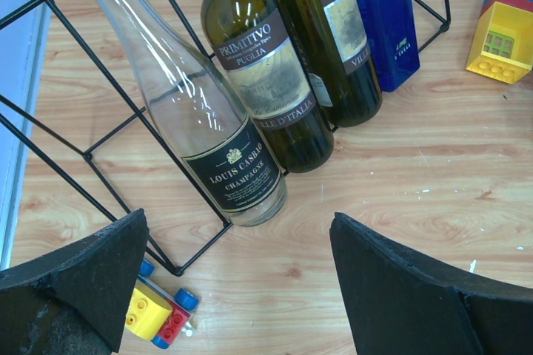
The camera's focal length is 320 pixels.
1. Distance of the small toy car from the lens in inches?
Around 11.6 inches.
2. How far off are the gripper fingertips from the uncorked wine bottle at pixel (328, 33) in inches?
approx 9.8 inches
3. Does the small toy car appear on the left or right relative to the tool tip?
Going by the photo, left.
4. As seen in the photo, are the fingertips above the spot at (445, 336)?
Yes.
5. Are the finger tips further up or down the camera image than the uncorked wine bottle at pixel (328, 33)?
In the camera image, the finger tips appear further down.
